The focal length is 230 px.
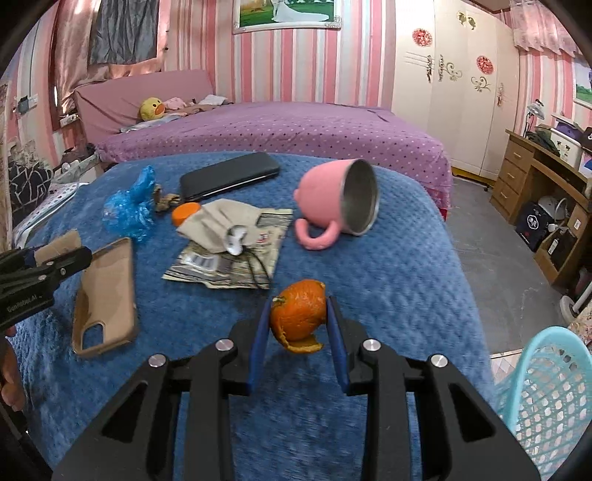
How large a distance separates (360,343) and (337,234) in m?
0.143

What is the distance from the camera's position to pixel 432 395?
0.162ft

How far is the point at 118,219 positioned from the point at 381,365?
26.7 centimetres

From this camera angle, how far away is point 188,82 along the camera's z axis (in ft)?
6.357

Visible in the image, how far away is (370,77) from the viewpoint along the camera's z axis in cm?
206.6

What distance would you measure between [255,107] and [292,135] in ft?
3.724

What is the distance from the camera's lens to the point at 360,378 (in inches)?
2.51

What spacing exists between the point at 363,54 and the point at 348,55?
0.177m

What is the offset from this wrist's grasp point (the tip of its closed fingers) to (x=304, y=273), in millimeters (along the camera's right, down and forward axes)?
(6, -11, 64)

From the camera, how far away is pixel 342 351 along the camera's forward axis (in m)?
0.076

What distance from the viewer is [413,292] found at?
0.171 metres

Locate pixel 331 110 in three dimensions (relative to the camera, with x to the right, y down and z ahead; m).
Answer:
(0.241, -0.921, 1.388)

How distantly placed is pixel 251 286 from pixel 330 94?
2.833 metres

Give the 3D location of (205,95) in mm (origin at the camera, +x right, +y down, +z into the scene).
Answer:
(-1156, -1861, 2272)

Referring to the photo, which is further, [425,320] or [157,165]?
[157,165]

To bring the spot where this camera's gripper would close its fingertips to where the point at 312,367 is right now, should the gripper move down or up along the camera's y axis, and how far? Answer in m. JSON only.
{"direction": "down", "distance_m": 0.042}

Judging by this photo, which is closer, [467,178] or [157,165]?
[157,165]

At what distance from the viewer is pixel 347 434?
0.302ft

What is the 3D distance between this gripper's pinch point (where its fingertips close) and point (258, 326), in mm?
43

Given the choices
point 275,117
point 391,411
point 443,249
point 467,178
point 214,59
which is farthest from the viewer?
point 214,59

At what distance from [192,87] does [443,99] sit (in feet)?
8.997

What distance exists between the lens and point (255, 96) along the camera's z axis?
96.32 inches

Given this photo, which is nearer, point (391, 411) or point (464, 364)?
point (391, 411)

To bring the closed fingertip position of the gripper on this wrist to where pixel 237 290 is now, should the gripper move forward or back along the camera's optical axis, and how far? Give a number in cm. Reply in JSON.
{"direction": "forward", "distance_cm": 4.9}

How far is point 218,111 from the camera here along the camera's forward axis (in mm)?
1612

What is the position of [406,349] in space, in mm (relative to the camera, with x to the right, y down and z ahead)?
(76, 74, 133)

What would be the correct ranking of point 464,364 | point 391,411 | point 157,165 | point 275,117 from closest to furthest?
point 391,411 → point 464,364 → point 157,165 → point 275,117
